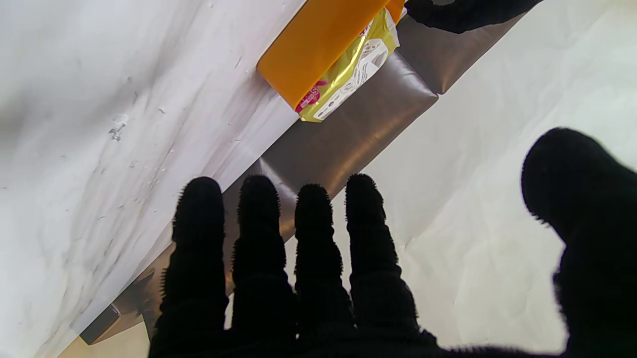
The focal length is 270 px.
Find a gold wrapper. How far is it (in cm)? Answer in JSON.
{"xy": [361, 60], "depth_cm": 28.2}
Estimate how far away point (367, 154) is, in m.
0.612
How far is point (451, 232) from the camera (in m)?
0.599
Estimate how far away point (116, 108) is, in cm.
18.1
